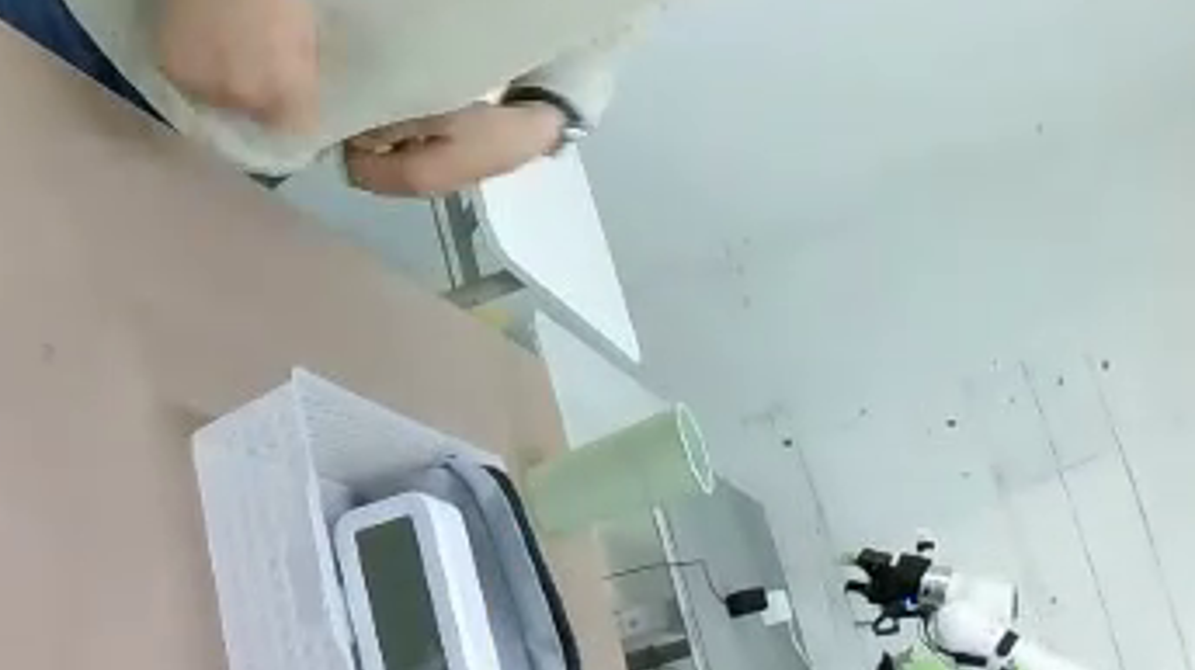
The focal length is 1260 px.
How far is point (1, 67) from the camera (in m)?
0.617
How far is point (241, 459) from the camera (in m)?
0.642
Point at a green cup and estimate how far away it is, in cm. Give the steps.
Pixel: (644, 466)
Edge pixels: (604, 437), (630, 516)
Apparent size = √((630 - 604)² + (516 - 437)²) = 83 px
True size ≈ 7.5 cm
Depth = focal length × true size / apparent size = 1260 × 7.5 / 83 = 113.9 cm
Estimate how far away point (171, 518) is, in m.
0.621
